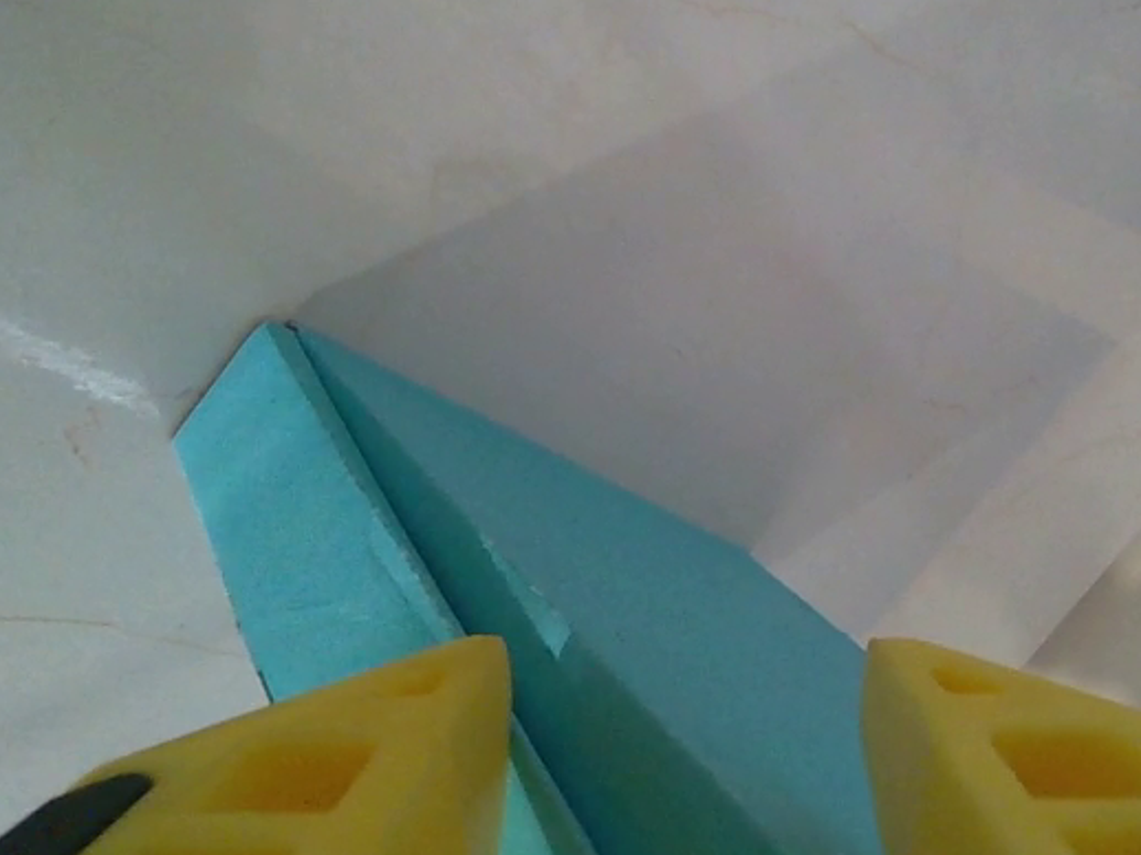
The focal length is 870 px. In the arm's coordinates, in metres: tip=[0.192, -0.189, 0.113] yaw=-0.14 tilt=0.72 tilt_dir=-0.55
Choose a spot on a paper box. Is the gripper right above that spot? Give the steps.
Paper box: pixel (622, 659)
Where the gripper would land: (681, 671)
Offset right in the picture ≈ -0.002 m
Offset up in the picture ≈ -0.007 m
Picture right, in the arm's axes = (cos(yaw), sin(yaw)) = (cos(-0.14), sin(-0.14)) = (0.990, -0.140)
Picture up, in the arm's axes = (-sin(yaw), cos(yaw)) = (0.140, 0.990)
Move = offset right * picture right + offset up * picture up = -0.002 * (0.990, -0.140) + (-0.007) * (0.140, 0.990) = (-0.003, -0.007) m
New position = tip + move = (0.192, -0.189) + (-0.003, -0.007) = (0.189, -0.196) m
Distance to move = sqrt((-0.003)^2 + (-0.007)^2) = 0.008 m
Lined up (within 0.02 m)? 0.008 < 0.02, so yes
